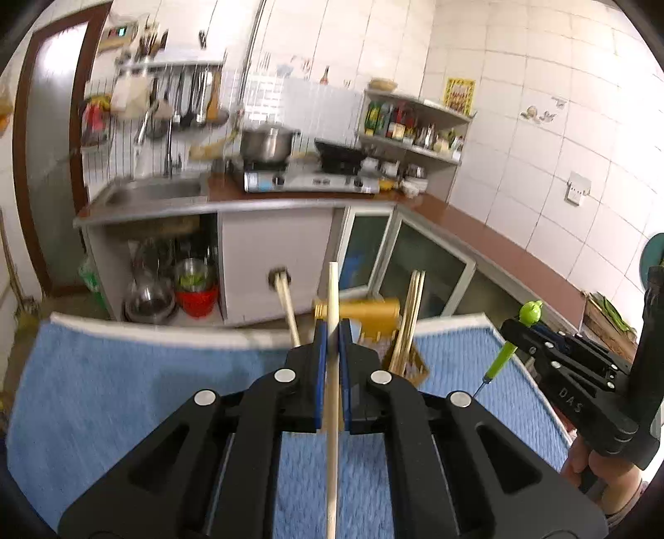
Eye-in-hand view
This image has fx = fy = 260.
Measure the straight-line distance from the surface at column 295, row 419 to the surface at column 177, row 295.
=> They're about 126.3 cm apart.
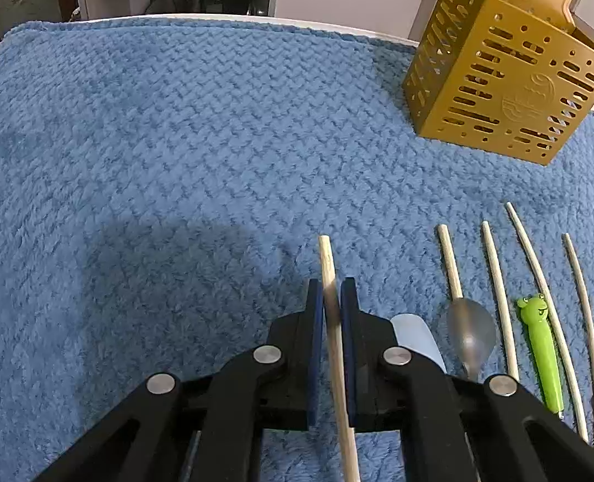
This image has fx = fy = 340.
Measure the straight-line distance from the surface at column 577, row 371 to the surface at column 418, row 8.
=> They're about 126.5 cm apart.
